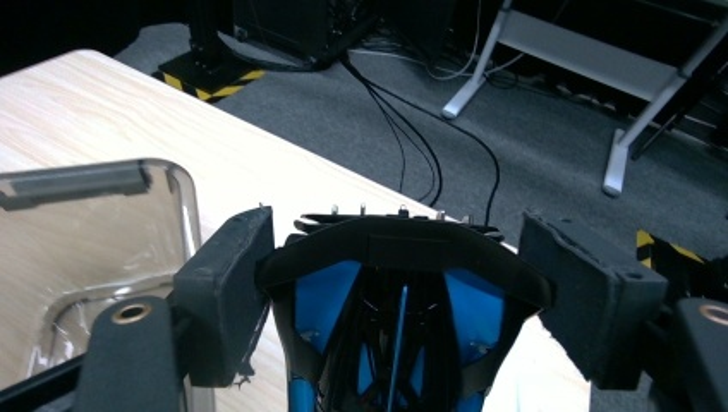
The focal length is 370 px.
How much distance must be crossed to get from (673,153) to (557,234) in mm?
2306

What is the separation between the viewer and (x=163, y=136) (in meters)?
0.480

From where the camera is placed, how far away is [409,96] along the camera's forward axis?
5.855 feet

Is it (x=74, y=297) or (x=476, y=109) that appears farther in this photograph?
(x=476, y=109)

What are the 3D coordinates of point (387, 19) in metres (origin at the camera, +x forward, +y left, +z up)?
(2.018, -0.129, 1.009)

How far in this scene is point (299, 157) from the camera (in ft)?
1.622

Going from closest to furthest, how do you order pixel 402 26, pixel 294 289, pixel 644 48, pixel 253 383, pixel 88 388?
1. pixel 88 388
2. pixel 294 289
3. pixel 253 383
4. pixel 644 48
5. pixel 402 26

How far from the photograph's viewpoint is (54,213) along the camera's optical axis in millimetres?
280

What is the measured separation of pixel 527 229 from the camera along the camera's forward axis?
9.2 cm

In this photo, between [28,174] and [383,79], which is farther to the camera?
[383,79]

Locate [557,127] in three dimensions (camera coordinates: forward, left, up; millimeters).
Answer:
(1804, -941, 378)

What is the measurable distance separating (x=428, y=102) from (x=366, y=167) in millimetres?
578

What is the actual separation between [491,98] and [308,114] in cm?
94.9

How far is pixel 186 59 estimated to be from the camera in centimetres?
167.5

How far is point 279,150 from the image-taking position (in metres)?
0.496

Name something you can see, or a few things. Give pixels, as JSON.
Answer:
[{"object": "clear bin", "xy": [184, 201]}]

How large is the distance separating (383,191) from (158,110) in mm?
329

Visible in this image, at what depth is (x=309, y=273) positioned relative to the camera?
0.084 m
